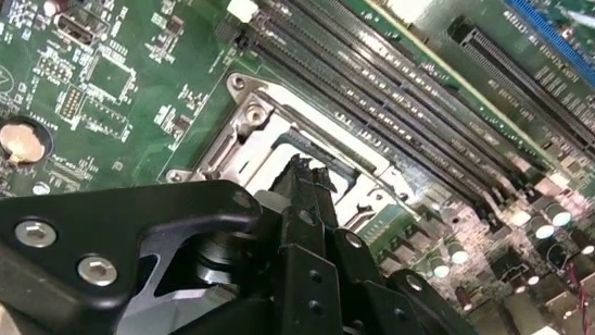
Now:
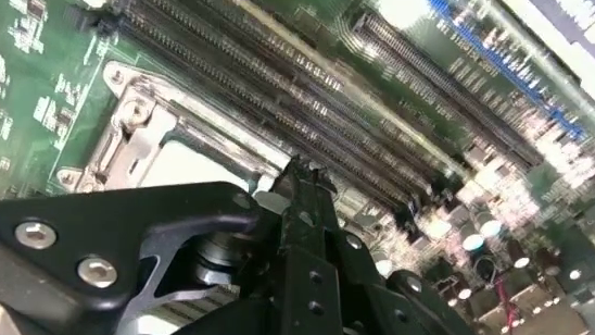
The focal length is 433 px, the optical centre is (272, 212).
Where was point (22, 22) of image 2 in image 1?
[159, 36]
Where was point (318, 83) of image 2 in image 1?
[419, 88]
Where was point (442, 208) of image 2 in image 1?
[522, 200]
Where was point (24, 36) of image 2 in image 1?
[159, 48]
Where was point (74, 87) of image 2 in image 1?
[196, 94]
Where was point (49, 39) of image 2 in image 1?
[180, 52]
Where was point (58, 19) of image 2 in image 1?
[194, 34]
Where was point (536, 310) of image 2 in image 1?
out of view
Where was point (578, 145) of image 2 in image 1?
out of view
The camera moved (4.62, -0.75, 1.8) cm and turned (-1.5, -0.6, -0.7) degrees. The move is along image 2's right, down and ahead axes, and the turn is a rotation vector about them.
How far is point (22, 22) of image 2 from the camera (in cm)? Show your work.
Match in image 1: (159, 36)
Lens distortion: small
With the camera's turn undone = (159, 36) rotated by (1.5, 0.6, 0.7) degrees = (165, 22)
Parallax in x = 165 - 22 = 143 px
Pixels from centre = 165 - 272 = -107 px
Depth = (focal length * move right - pixels from centre * move ahead) / parallax = (433 * 4.62 - (-107) * 1.8) / 143 = (2000.46 - (-192.6)) / 143 = 2193.06 / 143 = 15.3 cm
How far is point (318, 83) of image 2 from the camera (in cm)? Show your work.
Match in image 1: (419, 88)
Lens distortion: small
With the camera's turn undone = (419, 88) rotated by (1.5, 0.6, 0.7) degrees = (427, 77)
Parallax in x = 427 - 318 = 109 px
Pixels from centre = 427 - 272 = 155 px
Depth = (focal length * move right - pixels from centre * move ahead) / parallax = (433 * 4.62 - 155 * 1.8) / 109 = (2000.46 - 279) / 109 = 1721.46 / 109 = 15.8 cm
